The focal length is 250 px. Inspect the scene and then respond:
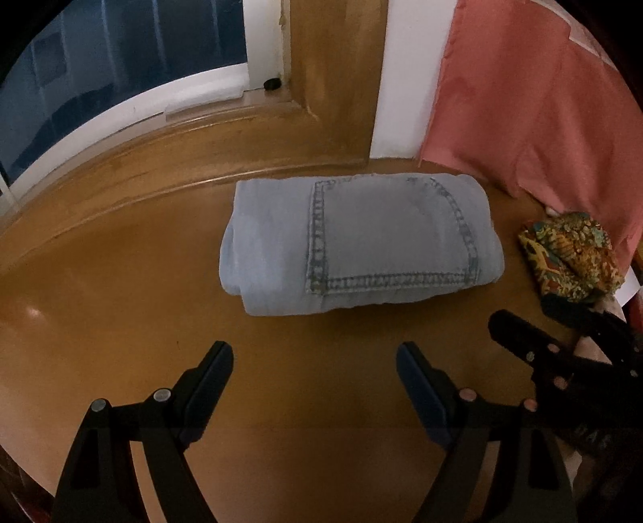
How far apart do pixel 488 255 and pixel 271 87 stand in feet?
1.086

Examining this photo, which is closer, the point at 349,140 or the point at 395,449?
the point at 395,449

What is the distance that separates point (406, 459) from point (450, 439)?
0.398ft

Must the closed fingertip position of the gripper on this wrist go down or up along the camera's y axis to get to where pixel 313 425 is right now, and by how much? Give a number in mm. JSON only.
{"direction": "down", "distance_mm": 79}

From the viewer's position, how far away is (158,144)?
0.230 m

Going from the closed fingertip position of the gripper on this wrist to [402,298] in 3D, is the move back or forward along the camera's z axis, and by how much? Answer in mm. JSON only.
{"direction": "forward", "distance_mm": 35}

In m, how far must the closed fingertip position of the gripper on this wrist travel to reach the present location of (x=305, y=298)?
0.031

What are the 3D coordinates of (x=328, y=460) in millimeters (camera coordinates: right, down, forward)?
(9, 139, 144)

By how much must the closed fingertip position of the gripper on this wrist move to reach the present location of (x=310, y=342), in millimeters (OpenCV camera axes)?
(-4, 21, 65)

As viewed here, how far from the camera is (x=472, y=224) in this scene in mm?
164

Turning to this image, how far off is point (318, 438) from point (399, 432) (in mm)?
63

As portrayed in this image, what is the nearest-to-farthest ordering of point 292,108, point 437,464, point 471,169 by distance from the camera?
point 437,464 → point 292,108 → point 471,169

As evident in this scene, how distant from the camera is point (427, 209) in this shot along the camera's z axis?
170mm

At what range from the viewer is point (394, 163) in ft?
1.089

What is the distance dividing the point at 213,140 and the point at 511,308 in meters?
0.399

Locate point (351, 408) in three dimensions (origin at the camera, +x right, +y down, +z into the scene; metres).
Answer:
(0.028, 0.103, 0.167)

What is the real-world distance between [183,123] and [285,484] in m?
0.380

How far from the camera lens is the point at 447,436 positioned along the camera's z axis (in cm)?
6.3

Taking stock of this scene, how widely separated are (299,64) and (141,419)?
0.967ft

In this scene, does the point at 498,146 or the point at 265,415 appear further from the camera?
the point at 498,146

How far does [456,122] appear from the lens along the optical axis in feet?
0.895

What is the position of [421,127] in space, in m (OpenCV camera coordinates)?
(0.158, -0.217, 0.297)

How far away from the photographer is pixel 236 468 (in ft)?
0.447

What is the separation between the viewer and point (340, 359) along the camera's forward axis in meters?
0.188

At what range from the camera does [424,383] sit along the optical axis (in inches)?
3.39

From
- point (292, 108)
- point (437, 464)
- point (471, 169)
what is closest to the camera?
point (437, 464)

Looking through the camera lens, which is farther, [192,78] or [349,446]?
[192,78]
